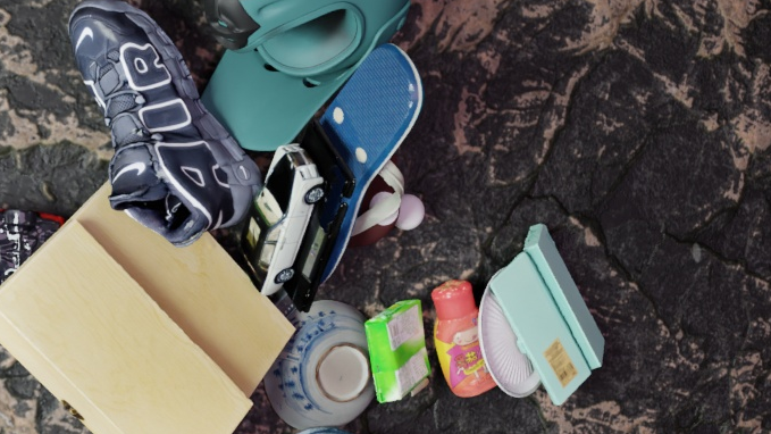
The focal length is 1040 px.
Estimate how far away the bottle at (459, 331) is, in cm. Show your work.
Endpoints: (446, 281), (473, 397)
Actual size ~ 14.0 cm
Apparent size = sqrt((473 - 446)**2 + (397 - 281)**2) = 119 px
Depth = focal length * actual size / apparent size = 1040 * 14.0 / 119 = 122.4 cm
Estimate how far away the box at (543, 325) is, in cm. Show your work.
Endpoints: (537, 224), (561, 404)
Actual size ~ 22.0 cm
Apparent size = sqrt((561 - 537)**2 + (404 - 224)**2) = 182 px
Depth = focal length * actual size / apparent size = 1040 * 22.0 / 182 = 125.7 cm
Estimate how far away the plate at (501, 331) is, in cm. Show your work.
Endpoints: (484, 291), (528, 396)
Actual size ~ 13.6 cm
Apparent size = sqrt((528 - 484)**2 + (396 - 291)**2) = 114 px
Depth = focal length * actual size / apparent size = 1040 * 13.6 / 114 = 124.1 cm
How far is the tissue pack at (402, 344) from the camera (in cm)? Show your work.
Endpoints: (392, 305), (405, 397)
Actual size ~ 10.5 cm
Apparent size = sqrt((405 - 392)**2 + (397 - 305)**2) = 93 px
Depth = focal length * actual size / apparent size = 1040 * 10.5 / 93 = 117.4 cm
